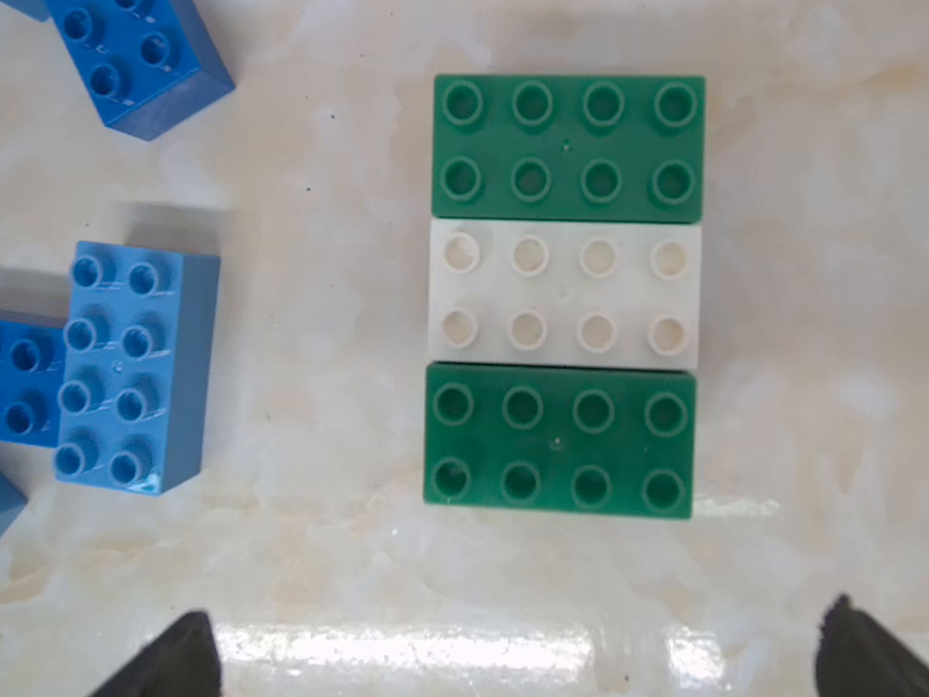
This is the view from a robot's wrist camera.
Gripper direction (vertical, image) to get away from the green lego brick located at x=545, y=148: down.
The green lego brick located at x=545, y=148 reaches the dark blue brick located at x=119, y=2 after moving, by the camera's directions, 11.4 centimetres left, 4.2 centimetres up and 2.1 centimetres forward.
